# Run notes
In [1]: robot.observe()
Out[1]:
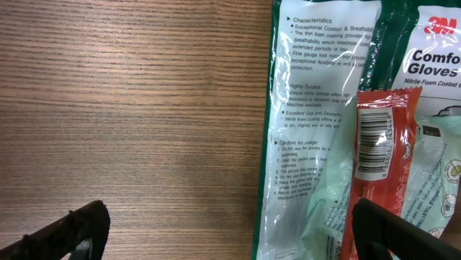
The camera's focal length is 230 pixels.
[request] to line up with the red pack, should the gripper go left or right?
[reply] Right.
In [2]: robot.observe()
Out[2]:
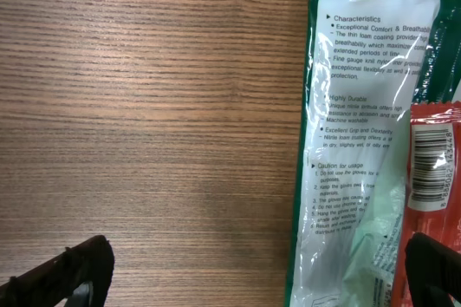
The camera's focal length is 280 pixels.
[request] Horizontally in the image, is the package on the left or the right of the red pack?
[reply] Left.
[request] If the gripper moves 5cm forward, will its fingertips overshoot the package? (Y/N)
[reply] N.
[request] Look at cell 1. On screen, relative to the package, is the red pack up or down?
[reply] Down.
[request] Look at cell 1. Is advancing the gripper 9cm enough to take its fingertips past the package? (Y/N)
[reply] Y.
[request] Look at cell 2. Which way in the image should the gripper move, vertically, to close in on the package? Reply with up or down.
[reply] Up.
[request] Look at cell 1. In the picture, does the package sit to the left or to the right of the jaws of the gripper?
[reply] Right.
